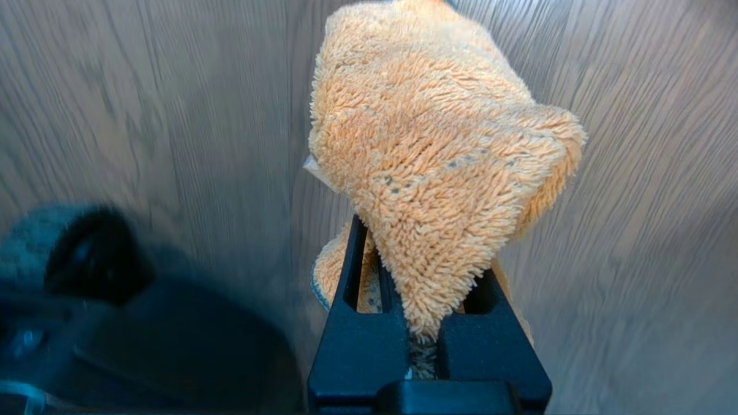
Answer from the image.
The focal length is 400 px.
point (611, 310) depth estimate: 50.5 cm.
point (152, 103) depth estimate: 39.8 cm.
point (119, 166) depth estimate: 43.5 cm.
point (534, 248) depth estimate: 45.6 cm.
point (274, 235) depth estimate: 46.9 cm.
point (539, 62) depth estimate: 36.0 cm.
